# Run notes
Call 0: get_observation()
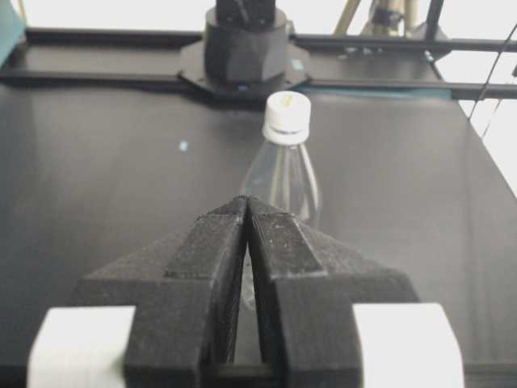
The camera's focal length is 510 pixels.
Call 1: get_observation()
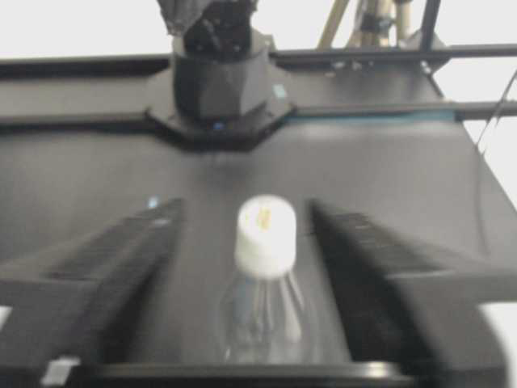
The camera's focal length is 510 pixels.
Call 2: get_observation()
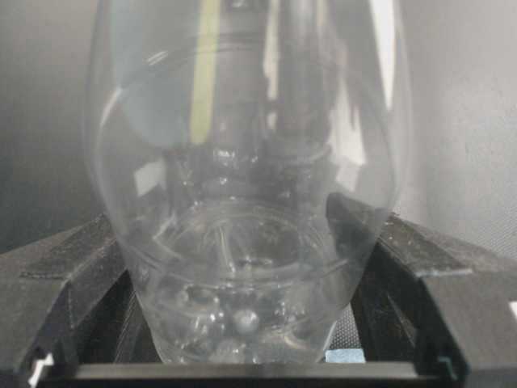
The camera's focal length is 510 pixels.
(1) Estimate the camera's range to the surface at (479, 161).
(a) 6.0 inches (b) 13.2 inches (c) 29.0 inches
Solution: a
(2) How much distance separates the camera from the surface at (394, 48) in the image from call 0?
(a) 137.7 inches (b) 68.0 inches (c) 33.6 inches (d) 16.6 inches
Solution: c
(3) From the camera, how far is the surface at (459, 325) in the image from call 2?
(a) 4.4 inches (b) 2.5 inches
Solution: b
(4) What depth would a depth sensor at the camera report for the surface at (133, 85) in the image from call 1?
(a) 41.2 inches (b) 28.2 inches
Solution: b
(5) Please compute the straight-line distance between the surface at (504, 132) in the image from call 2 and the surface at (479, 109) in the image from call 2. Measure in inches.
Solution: 0.4 inches.
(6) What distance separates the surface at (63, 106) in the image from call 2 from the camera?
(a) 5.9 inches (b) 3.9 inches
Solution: a
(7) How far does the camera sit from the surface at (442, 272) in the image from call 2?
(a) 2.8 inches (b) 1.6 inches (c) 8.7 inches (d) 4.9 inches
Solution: a
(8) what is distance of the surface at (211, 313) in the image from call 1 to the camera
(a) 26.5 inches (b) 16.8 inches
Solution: b
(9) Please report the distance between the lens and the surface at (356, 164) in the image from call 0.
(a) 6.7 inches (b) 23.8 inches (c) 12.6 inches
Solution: b
